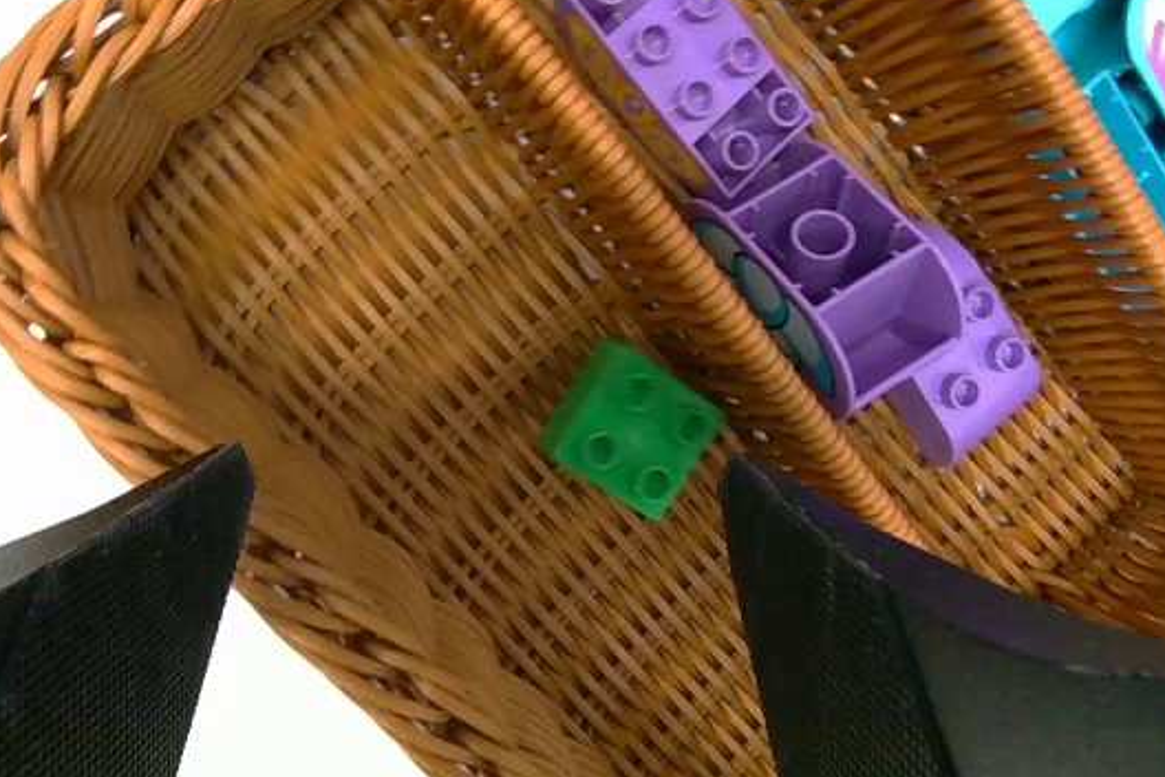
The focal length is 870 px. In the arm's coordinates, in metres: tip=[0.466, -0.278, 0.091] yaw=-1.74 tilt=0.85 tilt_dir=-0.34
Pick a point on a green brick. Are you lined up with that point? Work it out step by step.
Green brick: pixel (632, 427)
Where the gripper would land if it went straight down: (446, 421)
Gap right in the image ≈ 0.042 m
Gap up in the image ≈ 0.000 m
Image right, in the arm's axes = (cos(yaw), sin(yaw)) = (cos(-1.74), sin(-1.74)) = (-0.168, -0.986)
Image up, in the arm's axes = (-sin(yaw), cos(yaw)) = (0.986, -0.168)
Move = gap right × image right + gap up × image up = 0.042 × (-0.168, -0.986) + 0.000 × (0.986, -0.168) = (-0.007, -0.041) m
New position = tip + move = (0.466, -0.278) + (-0.007, -0.041) = (0.459, -0.319) m
Distance to move = √((-0.007)² + (-0.041)²) = 0.042 m
Lined up (within 0.02 m)? 0.042 ≥ 0.02, so no
